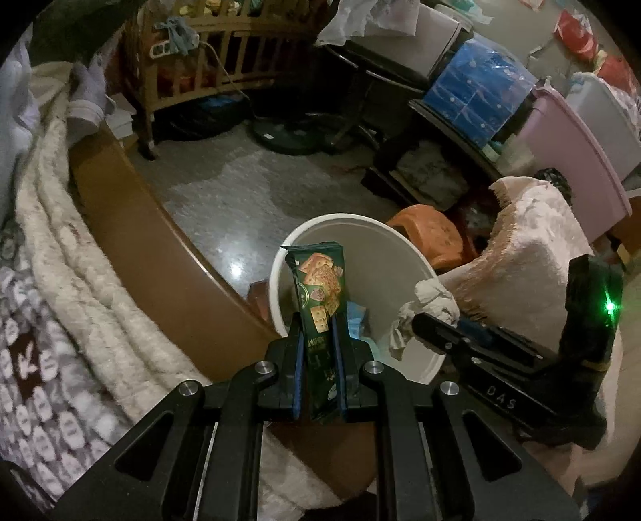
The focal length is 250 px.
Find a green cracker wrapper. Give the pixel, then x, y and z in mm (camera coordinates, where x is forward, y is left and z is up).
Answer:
(321, 289), at (116, -2, -13)

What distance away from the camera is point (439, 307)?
0.17m

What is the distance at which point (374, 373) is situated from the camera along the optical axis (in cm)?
7.4

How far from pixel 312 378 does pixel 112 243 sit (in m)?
0.18

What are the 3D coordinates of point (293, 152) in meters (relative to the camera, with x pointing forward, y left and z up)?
(0.977, 0.100, 0.466)

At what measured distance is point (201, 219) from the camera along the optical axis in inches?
27.61

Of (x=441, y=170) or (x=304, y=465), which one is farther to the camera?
(x=441, y=170)

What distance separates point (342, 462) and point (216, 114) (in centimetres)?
108.6

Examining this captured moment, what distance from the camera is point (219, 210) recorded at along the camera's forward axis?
73.8 centimetres

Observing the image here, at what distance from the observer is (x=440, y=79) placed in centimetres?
59.5

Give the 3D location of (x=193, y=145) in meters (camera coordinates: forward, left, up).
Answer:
(0.841, 0.506, 0.477)

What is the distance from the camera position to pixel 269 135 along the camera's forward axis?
0.95 meters

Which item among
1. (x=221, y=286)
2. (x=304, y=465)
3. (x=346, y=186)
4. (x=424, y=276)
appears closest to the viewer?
(x=304, y=465)

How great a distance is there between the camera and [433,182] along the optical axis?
825 millimetres

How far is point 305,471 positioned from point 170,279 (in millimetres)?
155

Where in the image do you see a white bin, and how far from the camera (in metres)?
[401,257], 0.393 metres

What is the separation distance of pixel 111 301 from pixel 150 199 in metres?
0.11

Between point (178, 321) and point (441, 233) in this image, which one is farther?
point (441, 233)

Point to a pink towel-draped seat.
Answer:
[533, 257]

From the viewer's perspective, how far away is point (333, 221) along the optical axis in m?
0.34
